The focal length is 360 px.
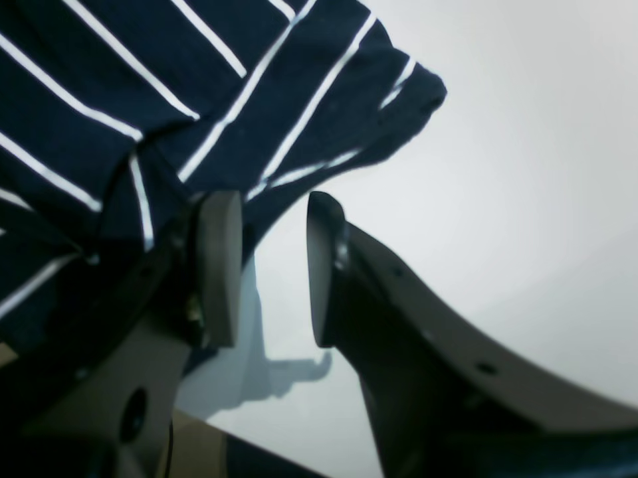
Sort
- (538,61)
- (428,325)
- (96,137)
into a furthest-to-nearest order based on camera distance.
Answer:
1. (538,61)
2. (96,137)
3. (428,325)

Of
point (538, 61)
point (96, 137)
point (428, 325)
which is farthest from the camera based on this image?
point (538, 61)

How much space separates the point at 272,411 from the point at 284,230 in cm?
10.3

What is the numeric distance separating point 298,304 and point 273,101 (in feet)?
0.324

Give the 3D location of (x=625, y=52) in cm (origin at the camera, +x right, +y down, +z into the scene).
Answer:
(17.2, -10.5, 21.5)

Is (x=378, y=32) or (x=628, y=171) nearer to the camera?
(x=378, y=32)

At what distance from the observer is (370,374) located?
8.4 cm

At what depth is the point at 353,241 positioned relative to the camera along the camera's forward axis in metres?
0.090

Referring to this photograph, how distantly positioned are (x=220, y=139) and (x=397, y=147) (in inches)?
3.41

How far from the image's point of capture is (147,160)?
0.148 metres

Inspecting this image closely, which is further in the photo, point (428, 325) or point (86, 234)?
point (86, 234)

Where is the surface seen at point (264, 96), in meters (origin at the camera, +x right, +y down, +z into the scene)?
(-0.024, -0.062, 0.156)

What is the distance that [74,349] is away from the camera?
58mm

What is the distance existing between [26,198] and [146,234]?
0.046m

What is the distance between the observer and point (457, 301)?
219mm

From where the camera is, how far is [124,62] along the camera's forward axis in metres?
0.137

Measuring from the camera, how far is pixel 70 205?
14.1cm

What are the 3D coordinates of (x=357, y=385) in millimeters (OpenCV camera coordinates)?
(22, 85, 213)

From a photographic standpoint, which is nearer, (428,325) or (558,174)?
(428,325)

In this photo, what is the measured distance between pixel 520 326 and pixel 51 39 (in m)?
0.285

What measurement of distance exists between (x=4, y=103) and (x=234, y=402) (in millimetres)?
168

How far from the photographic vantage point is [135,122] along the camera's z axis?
0.473ft

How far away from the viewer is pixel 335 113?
0.167 meters
